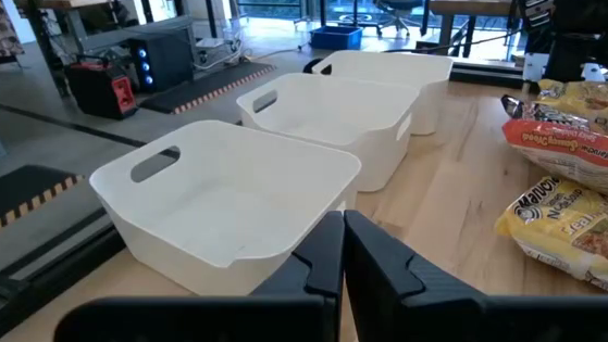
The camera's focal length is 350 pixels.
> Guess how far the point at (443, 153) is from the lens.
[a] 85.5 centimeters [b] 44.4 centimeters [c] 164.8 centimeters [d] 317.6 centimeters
[b] 44.4 centimeters
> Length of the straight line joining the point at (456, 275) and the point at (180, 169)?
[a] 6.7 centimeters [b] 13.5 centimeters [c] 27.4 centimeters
[c] 27.4 centimeters
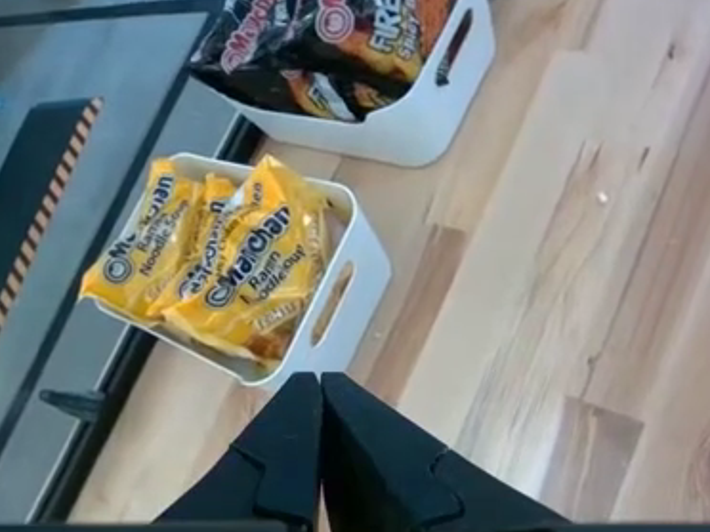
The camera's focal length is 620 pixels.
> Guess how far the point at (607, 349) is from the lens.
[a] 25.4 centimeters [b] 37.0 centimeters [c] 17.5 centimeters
[b] 37.0 centimeters
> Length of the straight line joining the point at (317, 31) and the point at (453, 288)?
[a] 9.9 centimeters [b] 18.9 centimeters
[b] 18.9 centimeters
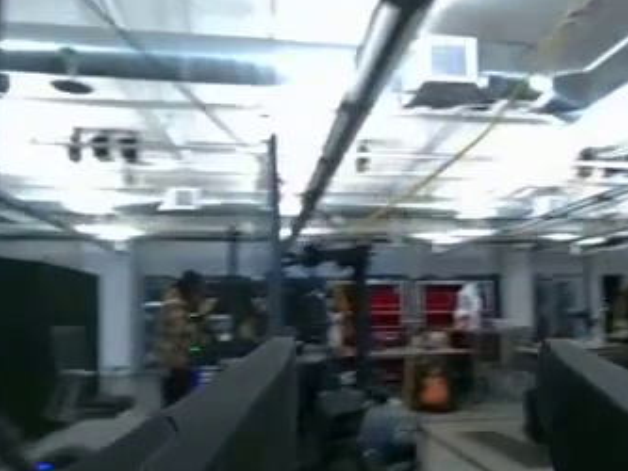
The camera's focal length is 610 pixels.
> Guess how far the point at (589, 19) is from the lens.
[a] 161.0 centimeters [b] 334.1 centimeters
[b] 334.1 centimeters
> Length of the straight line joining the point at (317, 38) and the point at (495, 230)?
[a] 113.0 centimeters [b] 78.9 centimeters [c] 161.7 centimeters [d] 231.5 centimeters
[d] 231.5 centimeters
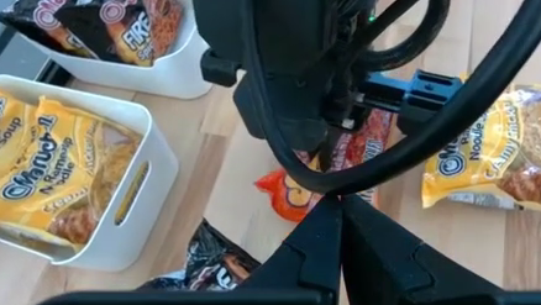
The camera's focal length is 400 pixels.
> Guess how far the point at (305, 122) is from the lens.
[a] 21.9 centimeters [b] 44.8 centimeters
[a] 21.9 centimeters
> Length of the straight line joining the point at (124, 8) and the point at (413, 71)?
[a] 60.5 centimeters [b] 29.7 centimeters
[b] 29.7 centimeters
